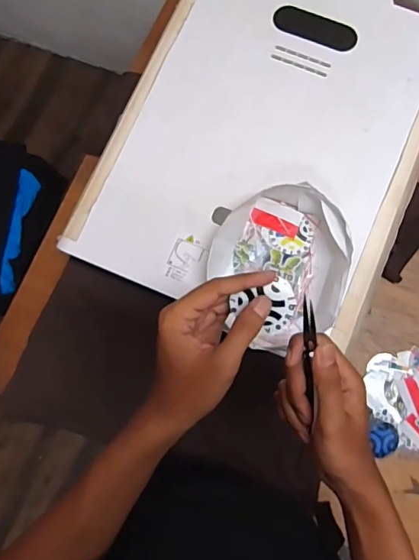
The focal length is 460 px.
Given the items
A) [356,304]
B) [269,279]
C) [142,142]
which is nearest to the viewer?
[269,279]

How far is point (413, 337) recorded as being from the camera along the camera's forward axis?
2.335 ft

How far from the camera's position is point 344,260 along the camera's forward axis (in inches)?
20.72

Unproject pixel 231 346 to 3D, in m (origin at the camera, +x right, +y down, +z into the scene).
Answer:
(0.019, 0.051, 0.367)

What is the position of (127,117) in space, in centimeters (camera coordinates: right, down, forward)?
(-11.1, -22.7, 63.5)

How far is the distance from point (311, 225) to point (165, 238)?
0.188 meters

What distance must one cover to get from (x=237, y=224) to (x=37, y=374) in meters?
0.386

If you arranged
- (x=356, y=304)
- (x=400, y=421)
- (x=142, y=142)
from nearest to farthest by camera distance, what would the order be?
1. (x=356, y=304)
2. (x=142, y=142)
3. (x=400, y=421)

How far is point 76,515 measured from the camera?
0.390 meters

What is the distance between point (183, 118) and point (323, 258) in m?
0.272

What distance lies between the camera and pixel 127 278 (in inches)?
23.98

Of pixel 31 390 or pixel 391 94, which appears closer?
pixel 391 94

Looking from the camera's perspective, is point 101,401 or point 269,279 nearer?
point 269,279

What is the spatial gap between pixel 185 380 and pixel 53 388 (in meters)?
0.403

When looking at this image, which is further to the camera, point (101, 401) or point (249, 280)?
point (101, 401)

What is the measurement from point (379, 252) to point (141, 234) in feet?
1.013

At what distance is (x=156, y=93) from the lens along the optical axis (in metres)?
0.631

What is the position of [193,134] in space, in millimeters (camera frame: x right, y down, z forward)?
(-21, -200, 622)

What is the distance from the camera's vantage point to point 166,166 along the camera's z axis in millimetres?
619

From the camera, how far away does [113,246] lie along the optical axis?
0.614 metres

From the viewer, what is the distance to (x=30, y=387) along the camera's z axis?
2.381 ft

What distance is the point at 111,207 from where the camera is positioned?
0.620 metres

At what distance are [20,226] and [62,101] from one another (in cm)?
92.4
